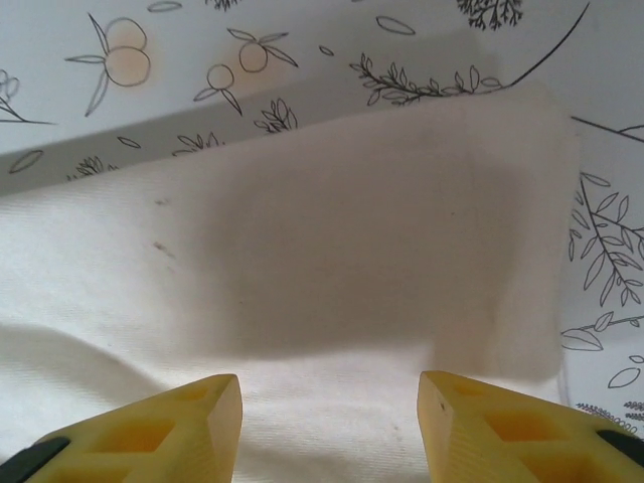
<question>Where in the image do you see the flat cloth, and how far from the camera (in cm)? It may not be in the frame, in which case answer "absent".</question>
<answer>column 352, row 221, 10 centimetres</answer>
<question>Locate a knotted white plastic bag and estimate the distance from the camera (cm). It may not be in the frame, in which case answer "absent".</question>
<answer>absent</answer>
